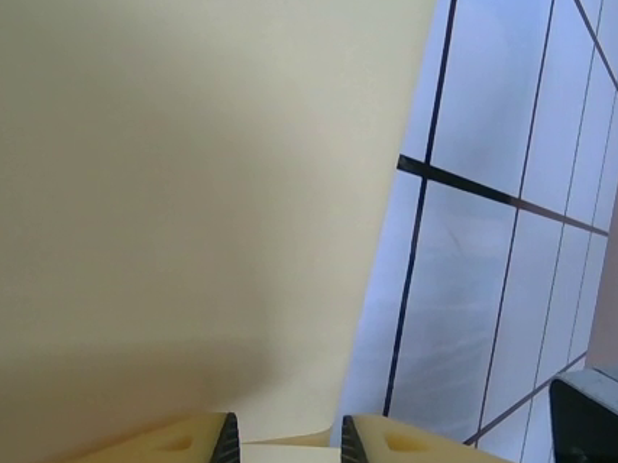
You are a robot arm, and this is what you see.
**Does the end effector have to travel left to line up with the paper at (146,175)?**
yes

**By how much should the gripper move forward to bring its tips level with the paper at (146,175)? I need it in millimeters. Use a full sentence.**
Along the gripper's pointing direction, the paper at (146,175) lies ahead of the fingertips by 7mm.

